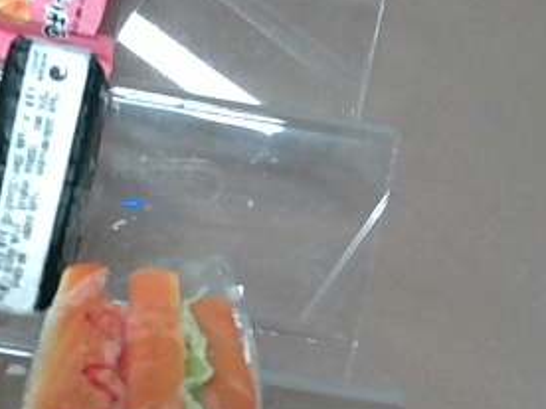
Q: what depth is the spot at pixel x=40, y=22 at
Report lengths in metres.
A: 0.278 m
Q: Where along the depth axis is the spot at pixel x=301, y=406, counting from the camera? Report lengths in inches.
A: 14.2 in
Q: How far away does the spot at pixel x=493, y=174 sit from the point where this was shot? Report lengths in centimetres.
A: 37.5 cm
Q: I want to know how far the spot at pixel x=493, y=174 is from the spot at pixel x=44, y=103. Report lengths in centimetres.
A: 23.7 cm
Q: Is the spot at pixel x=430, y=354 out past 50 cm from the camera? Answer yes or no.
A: No
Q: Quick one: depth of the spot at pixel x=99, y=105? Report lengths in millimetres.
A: 211 mm
